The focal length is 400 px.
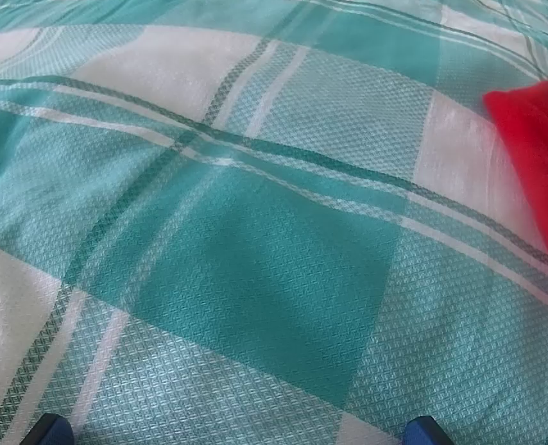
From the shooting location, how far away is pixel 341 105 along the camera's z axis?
17.4cm

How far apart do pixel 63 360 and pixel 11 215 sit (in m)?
0.07

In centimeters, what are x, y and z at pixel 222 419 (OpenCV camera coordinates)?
(-1.2, 4.8, 8.8)

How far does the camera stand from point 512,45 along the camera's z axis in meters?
0.24

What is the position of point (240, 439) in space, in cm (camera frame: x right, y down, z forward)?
(-0.7, 5.2, 8.5)

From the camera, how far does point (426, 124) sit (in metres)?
0.17

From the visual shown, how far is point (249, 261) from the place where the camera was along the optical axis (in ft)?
0.38

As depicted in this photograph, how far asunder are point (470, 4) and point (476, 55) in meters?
0.16

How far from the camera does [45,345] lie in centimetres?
9.6

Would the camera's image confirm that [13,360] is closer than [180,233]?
Yes

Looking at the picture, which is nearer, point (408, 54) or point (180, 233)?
point (180, 233)

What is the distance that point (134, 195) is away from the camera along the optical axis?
132 mm

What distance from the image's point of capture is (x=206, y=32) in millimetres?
210

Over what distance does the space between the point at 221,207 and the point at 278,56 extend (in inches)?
4.18

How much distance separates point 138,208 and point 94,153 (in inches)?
1.53

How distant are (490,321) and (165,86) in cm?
16.5

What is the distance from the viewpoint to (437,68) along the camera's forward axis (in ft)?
0.66

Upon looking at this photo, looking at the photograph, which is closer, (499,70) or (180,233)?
(180,233)

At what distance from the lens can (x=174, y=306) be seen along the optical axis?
0.347 ft

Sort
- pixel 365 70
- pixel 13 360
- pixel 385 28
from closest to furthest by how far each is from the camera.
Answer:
1. pixel 13 360
2. pixel 365 70
3. pixel 385 28

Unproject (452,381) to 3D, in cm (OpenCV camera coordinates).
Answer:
(5.2, 4.2, 9.8)

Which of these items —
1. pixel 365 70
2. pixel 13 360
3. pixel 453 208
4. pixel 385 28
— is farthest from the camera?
pixel 385 28

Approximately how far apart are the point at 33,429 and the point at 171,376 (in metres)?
0.04
